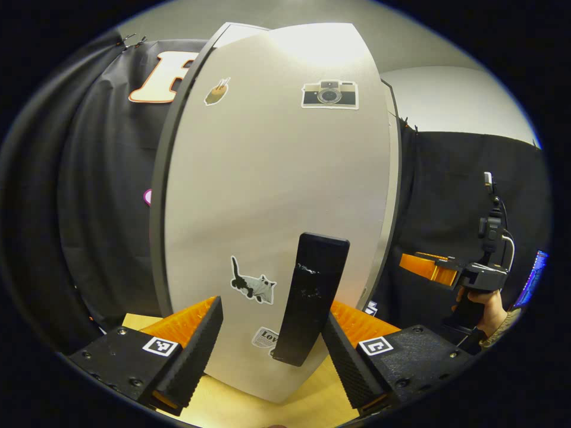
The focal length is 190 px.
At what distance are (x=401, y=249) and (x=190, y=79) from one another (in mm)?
1078

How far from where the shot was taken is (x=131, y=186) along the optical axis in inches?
15.66

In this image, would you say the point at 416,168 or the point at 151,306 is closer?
the point at 151,306

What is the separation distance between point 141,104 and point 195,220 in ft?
1.790

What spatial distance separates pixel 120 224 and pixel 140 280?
210mm

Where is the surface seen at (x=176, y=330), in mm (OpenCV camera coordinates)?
(-59, 75, 74)

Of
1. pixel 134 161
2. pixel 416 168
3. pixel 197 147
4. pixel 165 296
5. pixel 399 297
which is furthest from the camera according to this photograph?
pixel 416 168

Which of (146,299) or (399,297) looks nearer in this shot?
(146,299)

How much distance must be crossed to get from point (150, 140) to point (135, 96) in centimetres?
20.2

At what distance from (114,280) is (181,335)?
590 mm

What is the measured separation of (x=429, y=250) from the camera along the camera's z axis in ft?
2.543

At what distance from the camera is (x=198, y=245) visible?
0.171 m

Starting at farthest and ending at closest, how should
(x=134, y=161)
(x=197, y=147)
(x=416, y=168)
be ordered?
(x=416, y=168), (x=134, y=161), (x=197, y=147)

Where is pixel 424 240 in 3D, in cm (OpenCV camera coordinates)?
(73.9, 15.2, 79.6)

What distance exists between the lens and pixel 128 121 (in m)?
0.348

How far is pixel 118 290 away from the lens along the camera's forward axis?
0.385 m

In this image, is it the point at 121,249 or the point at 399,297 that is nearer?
the point at 121,249

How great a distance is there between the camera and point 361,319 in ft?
0.308

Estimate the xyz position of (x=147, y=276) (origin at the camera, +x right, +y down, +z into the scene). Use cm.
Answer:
(-42.0, 22.1, 44.1)

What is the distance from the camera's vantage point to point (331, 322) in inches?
3.73

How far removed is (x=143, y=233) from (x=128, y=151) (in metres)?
0.278

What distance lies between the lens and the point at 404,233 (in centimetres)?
86.1

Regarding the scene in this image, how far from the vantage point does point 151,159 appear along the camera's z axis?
0.417m
